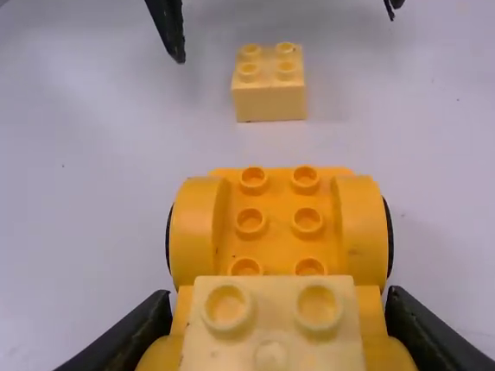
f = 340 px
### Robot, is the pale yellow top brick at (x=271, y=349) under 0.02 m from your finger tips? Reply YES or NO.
NO.

